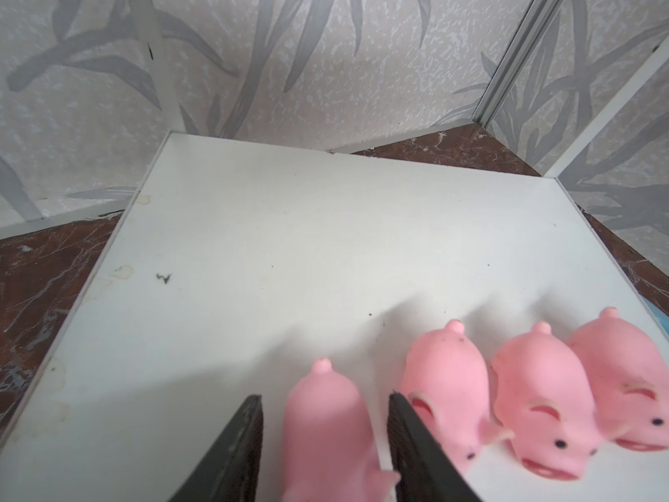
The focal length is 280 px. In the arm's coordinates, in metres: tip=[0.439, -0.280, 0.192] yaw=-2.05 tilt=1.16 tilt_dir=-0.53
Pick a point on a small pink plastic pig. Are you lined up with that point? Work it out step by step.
Small pink plastic pig: pixel (640, 396)
Spot straight below the gripper: (318, 422)
Error right in the image ≈ 0.120 m
Error up in the image ≈ 0.006 m
Image right, in the arm's axes = (cos(yaw), sin(yaw)) = (cos(-2.05), sin(-2.05)) = (-0.461, -0.887)
Image up, in the arm's axes = (-sin(yaw), cos(yaw)) = (0.887, -0.461)
Move = error right × image right + error up × image up = 0.120 × (-0.461, -0.887) + 0.006 × (0.887, -0.461) = (-0.050, -0.109) m
Target = tip + move = (0.439, -0.280) + (-0.050, -0.109) = (0.389, -0.389) m
Length of the move = √((-0.050)² + (-0.109)²) = 0.120 m
Lined up (within 0.02 m)? 0.120 ≥ 0.02, so no
